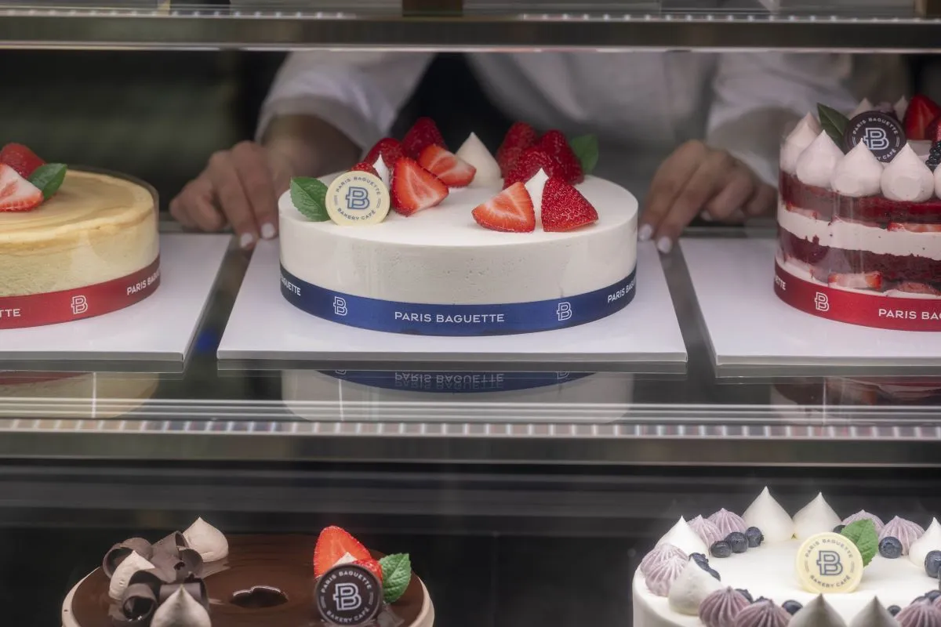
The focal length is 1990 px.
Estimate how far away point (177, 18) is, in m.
1.056
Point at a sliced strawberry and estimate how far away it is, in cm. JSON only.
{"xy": [507, 211], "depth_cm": 113.9}
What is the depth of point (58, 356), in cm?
111.0
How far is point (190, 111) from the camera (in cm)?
132.2
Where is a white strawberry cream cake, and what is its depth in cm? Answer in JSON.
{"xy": [462, 237], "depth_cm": 112.5}
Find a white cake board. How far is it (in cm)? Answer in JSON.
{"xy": [550, 350], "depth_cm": 111.0}
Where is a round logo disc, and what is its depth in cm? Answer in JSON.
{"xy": [829, 564], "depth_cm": 112.4}
